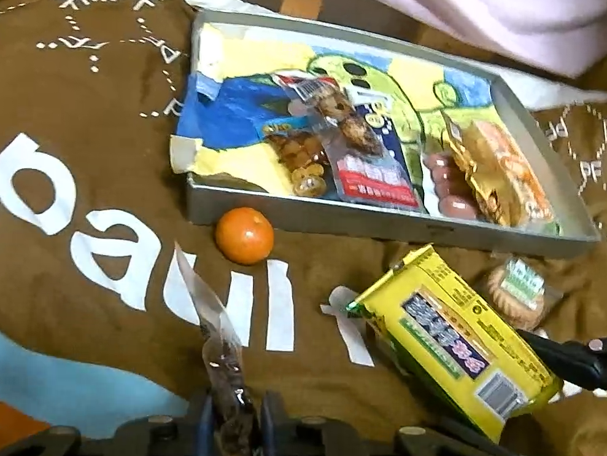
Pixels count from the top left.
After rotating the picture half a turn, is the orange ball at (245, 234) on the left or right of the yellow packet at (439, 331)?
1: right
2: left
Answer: 1
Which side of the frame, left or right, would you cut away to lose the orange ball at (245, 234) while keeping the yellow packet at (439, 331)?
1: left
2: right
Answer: 1
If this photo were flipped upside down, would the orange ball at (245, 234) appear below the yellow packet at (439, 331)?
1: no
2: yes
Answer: 2
